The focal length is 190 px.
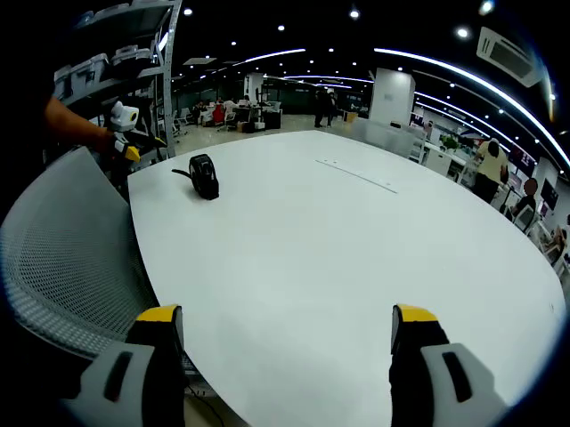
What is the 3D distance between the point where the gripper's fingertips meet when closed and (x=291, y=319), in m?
0.084

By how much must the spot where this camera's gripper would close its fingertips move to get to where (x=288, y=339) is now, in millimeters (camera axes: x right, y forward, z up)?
(-4, 47, -66)

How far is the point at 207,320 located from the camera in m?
0.180

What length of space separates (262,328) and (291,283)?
73 mm

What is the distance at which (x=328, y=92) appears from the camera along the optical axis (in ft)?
17.066

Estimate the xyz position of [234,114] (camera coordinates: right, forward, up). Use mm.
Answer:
(-1498, 4526, 2964)

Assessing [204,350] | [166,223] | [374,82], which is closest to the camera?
[204,350]

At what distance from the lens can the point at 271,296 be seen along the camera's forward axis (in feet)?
0.710

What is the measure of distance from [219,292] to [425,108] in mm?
7587

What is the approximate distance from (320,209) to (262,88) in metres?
6.580

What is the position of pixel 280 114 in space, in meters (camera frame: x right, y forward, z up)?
(-0.213, 4.899, 3.102)

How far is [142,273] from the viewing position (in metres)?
0.221

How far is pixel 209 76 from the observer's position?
4862 mm

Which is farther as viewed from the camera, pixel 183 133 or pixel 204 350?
pixel 183 133

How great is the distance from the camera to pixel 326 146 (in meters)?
0.836

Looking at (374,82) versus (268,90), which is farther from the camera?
(268,90)

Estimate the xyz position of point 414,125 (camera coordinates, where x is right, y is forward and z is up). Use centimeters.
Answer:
(415.9, 460.1, 311.0)

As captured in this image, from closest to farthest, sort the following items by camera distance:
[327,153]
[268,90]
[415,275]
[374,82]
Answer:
[415,275]
[327,153]
[374,82]
[268,90]

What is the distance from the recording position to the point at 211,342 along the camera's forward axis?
0.520 ft

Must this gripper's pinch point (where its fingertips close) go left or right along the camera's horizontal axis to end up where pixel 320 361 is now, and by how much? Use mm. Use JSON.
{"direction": "right", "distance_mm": 29}

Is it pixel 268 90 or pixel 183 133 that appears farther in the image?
pixel 268 90

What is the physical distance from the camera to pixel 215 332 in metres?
0.170

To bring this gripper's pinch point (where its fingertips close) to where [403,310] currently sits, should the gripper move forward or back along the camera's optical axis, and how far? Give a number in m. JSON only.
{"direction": "back", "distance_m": 0.047}

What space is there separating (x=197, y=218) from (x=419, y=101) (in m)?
7.526

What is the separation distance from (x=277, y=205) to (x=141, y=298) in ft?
0.983

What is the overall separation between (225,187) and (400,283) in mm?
417

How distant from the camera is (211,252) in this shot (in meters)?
0.267
